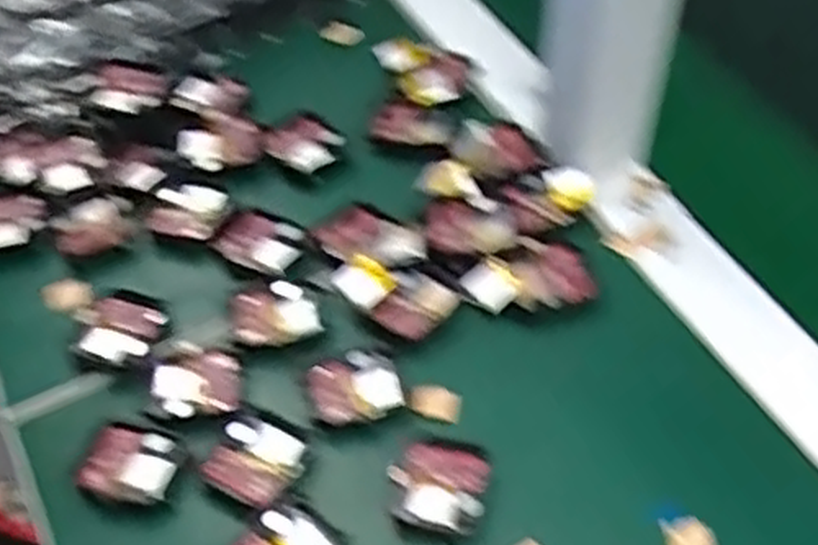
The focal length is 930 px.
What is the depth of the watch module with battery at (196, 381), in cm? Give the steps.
Edge pixels: (149, 385), (243, 385)
Real span ≈ 4.2 cm
Span in the image = 243 - 149 = 94 px
Depth = focal length * real span / span in the image = 930 * 4.2 / 94 = 41.6 cm
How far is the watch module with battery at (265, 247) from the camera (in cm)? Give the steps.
Edge pixels: (220, 228), (300, 259)
Real span ≈ 4.3 cm
Span in the image = sqrt((300 - 220)^2 + (259 - 228)^2) = 86 px
Depth = focal length * real span / span in the image = 930 * 4.3 / 86 = 46.5 cm
